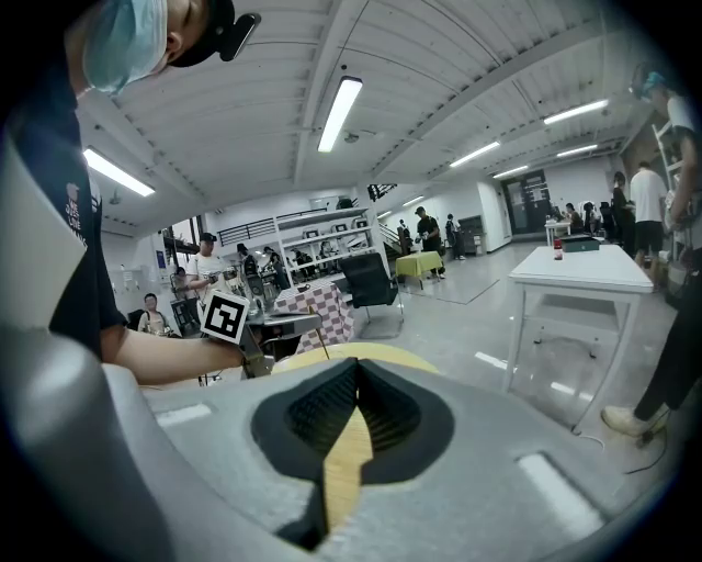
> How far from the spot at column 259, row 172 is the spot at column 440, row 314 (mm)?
around 3911mm
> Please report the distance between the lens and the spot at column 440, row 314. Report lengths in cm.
around 202.0cm
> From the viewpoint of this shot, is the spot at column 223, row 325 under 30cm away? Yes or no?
yes
